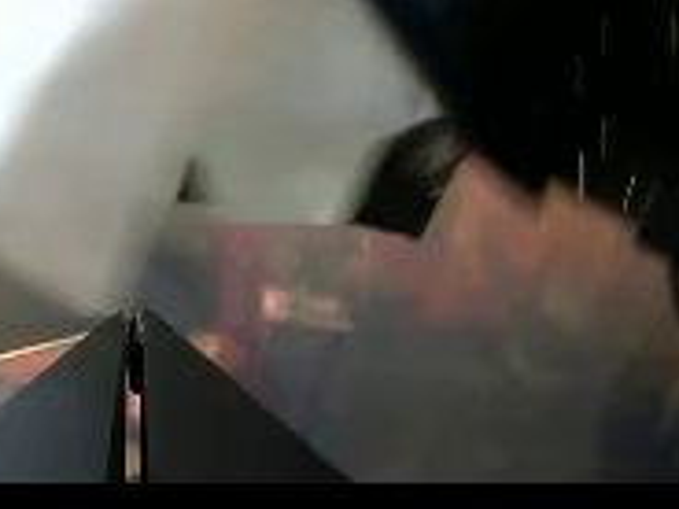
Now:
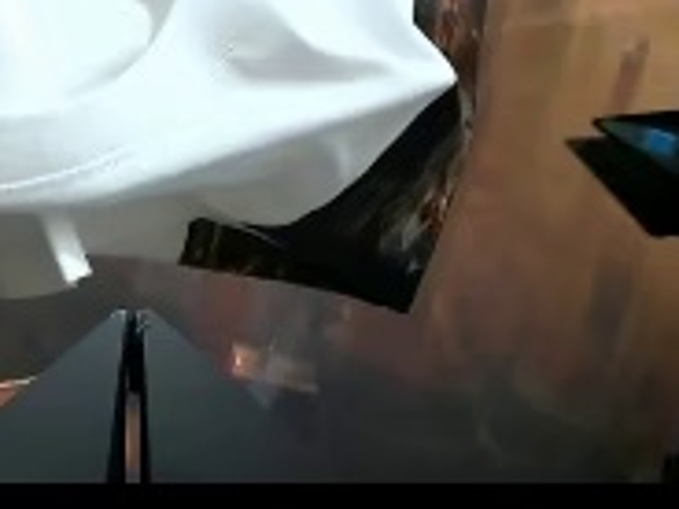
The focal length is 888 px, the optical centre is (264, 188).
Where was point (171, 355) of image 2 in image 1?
on the gripper
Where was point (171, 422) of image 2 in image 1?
on the gripper
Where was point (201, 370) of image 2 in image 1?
on the gripper
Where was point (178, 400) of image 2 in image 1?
on the gripper
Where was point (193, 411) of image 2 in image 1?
on the gripper
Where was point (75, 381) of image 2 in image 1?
on the gripper
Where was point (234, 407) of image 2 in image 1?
on the gripper
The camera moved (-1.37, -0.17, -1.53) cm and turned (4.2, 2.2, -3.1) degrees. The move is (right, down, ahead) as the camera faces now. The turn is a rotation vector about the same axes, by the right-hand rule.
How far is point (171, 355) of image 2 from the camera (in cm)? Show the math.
In image 1: it moves with the camera, so can't triangulate
Estimated depth ≈ 13.8 cm
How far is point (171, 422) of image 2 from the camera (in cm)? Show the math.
In image 1: it moves with the camera, so can't triangulate
Estimated depth ≈ 11.5 cm
